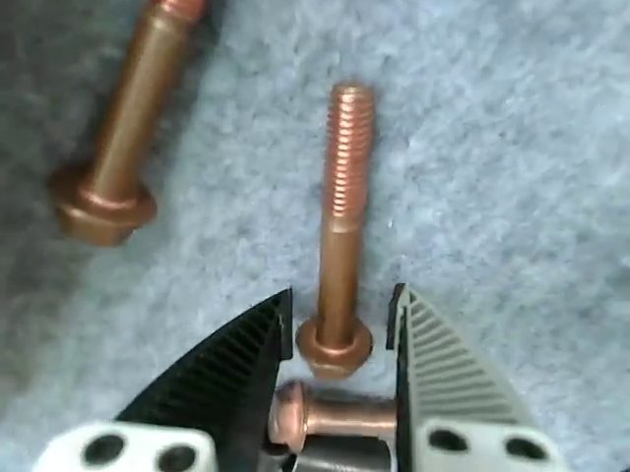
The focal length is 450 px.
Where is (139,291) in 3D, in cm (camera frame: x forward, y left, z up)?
(12.0, 4.5, -1.6)

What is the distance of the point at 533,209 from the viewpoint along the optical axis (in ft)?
0.350

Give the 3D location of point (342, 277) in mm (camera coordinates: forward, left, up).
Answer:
(108, -9, -11)

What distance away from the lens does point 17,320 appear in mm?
124

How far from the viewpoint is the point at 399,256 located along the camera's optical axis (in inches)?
4.49

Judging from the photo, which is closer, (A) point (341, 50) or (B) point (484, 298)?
(A) point (341, 50)

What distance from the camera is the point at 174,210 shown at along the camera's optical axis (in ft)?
0.343

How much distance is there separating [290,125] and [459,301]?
6.9 cm

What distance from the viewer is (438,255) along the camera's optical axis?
0.375 feet

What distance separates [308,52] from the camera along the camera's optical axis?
84 mm

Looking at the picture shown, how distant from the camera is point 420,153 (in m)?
0.097

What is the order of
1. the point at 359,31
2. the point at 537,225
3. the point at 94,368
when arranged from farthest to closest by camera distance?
the point at 94,368 → the point at 537,225 → the point at 359,31

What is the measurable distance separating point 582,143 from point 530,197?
0.61 inches

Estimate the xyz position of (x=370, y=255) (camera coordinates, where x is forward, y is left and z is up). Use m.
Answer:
(0.114, -0.016, -0.006)

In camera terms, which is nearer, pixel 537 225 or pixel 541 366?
pixel 537 225

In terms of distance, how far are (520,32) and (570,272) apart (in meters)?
0.067

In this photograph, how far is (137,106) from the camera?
84 millimetres

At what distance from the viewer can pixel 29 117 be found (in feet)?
0.295

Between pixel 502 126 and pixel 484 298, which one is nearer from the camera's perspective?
pixel 502 126

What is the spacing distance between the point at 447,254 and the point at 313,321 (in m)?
0.040

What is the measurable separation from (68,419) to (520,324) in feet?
0.494

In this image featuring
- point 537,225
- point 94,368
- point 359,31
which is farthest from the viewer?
point 94,368

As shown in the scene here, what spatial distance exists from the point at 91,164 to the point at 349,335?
0.074 meters
